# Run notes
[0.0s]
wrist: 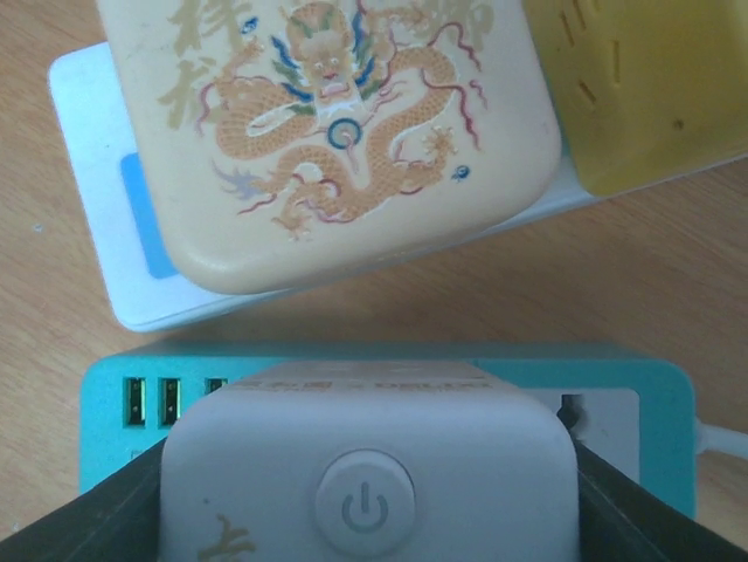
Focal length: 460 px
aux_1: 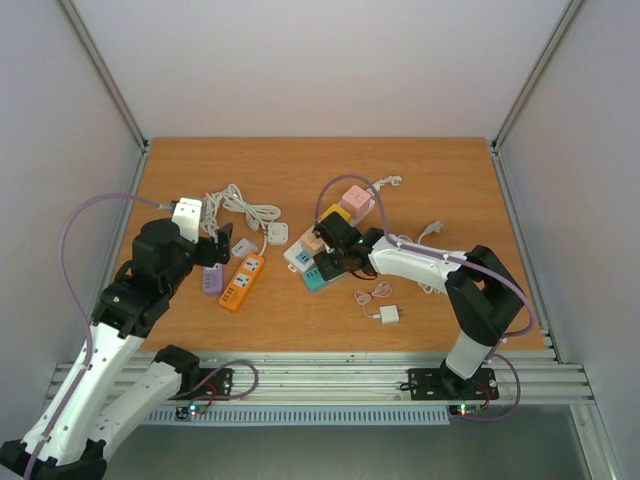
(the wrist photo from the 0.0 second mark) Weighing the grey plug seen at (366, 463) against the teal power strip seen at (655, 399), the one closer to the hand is the grey plug.
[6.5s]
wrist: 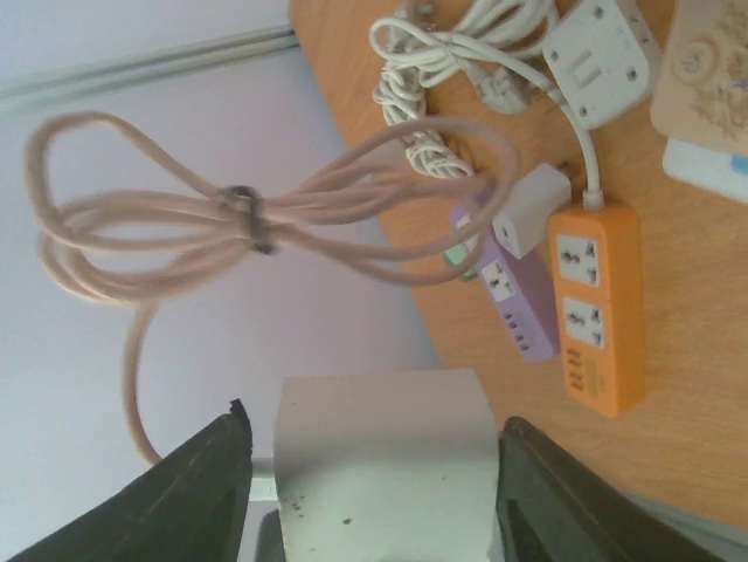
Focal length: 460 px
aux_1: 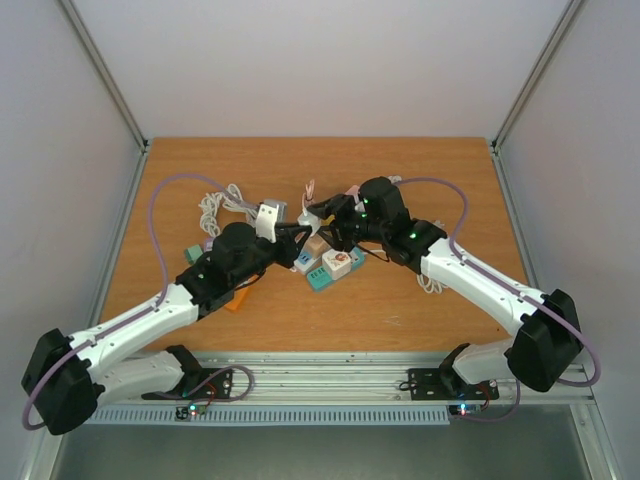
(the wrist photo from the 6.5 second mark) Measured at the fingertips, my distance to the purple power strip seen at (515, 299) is 12.9 inches.
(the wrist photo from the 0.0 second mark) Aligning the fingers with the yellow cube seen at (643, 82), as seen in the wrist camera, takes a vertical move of 2.7 inches up.
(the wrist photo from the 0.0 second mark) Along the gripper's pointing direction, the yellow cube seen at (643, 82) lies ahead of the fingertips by 0.6 inches.
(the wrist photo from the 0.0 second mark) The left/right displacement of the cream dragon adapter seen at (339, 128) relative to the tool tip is 0.2 inches to the left.
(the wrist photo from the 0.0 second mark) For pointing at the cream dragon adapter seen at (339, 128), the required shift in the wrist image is up.
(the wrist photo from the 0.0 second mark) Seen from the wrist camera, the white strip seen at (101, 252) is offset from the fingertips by 2.8 inches to the left.
